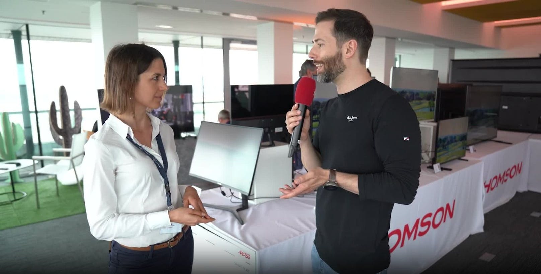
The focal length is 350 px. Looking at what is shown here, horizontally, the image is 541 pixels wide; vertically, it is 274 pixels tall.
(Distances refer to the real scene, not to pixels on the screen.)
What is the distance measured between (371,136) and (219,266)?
1135mm

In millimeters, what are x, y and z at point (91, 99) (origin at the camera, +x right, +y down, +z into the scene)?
(-3669, -777, 7156)

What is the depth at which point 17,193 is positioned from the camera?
16.1 feet

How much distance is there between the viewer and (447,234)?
9.62 ft

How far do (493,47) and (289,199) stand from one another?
1012 centimetres

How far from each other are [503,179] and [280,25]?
4043 mm

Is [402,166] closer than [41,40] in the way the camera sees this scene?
Yes

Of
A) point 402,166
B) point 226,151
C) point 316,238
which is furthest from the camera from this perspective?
point 226,151

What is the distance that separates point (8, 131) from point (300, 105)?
17.6 feet

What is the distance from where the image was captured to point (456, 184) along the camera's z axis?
2934 millimetres

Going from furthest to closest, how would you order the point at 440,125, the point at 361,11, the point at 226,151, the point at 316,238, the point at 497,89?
1. the point at 361,11
2. the point at 497,89
3. the point at 440,125
4. the point at 226,151
5. the point at 316,238

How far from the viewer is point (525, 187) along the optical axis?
4754 millimetres

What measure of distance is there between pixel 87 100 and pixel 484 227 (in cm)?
734

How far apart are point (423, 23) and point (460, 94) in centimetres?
376

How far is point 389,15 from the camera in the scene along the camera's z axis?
6051mm

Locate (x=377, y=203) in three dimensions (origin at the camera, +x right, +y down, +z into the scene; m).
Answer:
(0.37, 0.23, 1.22)

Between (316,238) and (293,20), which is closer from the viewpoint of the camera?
(316,238)

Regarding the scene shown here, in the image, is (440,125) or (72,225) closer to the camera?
(440,125)

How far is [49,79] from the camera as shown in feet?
20.9

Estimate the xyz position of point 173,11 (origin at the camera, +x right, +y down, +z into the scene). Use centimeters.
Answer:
(-144, -188, 520)

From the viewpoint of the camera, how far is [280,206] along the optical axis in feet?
6.94

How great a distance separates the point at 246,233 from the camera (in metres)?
1.77

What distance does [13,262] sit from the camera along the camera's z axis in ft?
9.61
